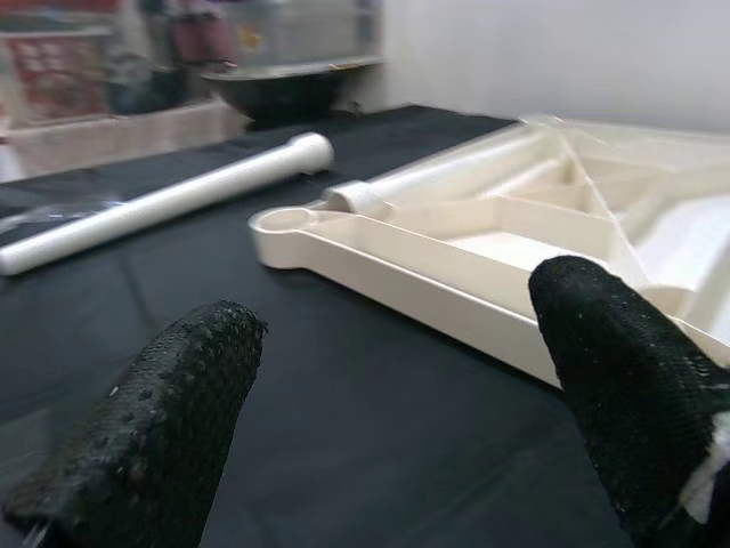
The depth at the tabletop at (x=410, y=274) is 30.9 centimeters.
Comparing how far point (x=611, y=314) and point (x=94, y=46) are from the camera, the nearer is point (x=611, y=314).
From the lens, point (x=632, y=364) is about 6.8 centimeters away.
